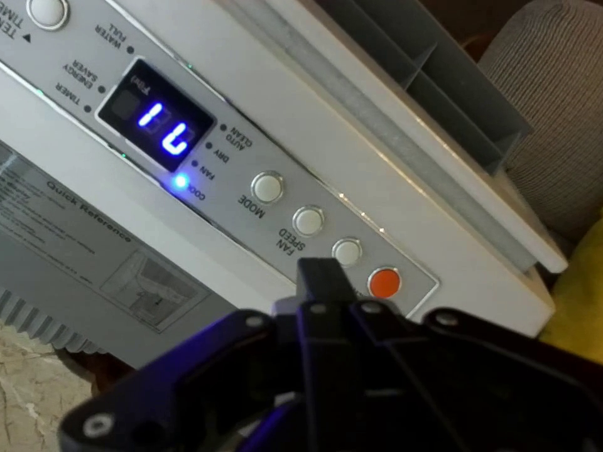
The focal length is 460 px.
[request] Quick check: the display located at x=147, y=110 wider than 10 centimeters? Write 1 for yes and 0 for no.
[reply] 0
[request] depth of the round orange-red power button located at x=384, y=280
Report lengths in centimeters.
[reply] Roughly 22.7 centimeters
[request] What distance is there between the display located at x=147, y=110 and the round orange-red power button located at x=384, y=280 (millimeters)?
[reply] Roughly 138 millimeters
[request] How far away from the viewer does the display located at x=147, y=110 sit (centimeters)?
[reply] Roughly 19.4 centimeters
